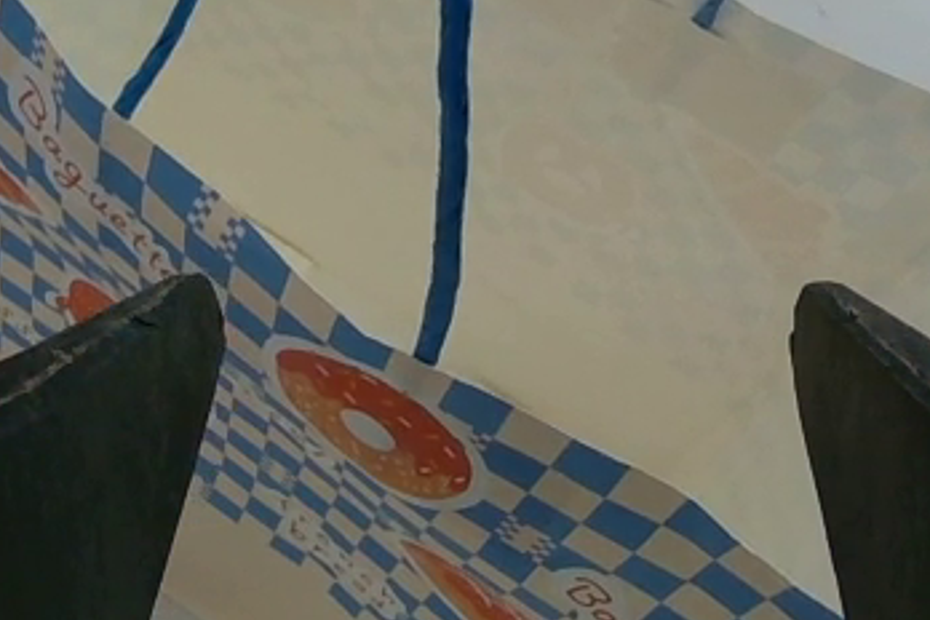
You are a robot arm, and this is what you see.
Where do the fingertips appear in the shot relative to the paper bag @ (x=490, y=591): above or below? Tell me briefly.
In the shot, the fingertips are above the paper bag @ (x=490, y=591).
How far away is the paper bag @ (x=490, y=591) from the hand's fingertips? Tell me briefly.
About 4.8 inches straight-line.
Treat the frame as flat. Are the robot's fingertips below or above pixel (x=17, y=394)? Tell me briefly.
In the frame, the robot's fingertips are above pixel (x=17, y=394).
